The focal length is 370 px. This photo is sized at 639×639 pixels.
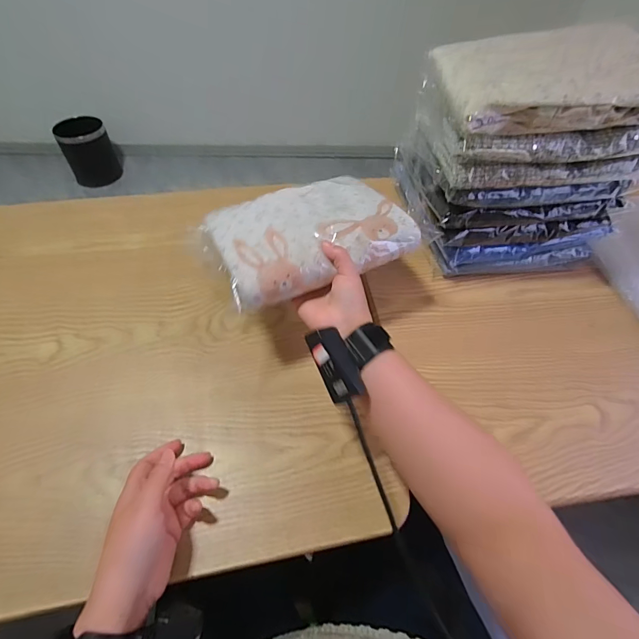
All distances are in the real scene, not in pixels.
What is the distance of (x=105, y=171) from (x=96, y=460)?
203.8cm

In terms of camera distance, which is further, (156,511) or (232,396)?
(232,396)

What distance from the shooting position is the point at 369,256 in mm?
428

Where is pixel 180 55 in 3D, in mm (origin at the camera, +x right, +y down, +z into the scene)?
(-766, -1458, 1883)

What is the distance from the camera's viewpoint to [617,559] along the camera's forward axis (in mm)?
1118

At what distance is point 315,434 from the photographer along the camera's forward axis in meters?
0.441

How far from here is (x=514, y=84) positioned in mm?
381

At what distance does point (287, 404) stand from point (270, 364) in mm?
59

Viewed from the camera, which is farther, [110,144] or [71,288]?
[110,144]

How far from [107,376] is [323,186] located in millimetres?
387

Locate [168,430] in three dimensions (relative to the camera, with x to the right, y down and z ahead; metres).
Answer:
(-0.174, 0.124, 0.430)

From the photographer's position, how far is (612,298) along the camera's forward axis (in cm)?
56.9

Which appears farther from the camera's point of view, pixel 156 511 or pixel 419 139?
pixel 419 139

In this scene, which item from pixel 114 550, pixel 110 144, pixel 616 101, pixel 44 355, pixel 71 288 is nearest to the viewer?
pixel 114 550

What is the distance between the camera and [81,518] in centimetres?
38.7

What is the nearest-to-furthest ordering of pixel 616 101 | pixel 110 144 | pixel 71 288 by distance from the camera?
1. pixel 616 101
2. pixel 71 288
3. pixel 110 144

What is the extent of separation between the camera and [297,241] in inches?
16.29

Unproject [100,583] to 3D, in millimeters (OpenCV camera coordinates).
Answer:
(-171, 203, 302)

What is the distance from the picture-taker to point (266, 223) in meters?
0.438

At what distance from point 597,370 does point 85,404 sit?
0.653 meters

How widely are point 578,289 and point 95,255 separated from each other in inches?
30.00

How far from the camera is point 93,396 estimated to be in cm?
45.0

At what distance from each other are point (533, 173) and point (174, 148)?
1952 millimetres
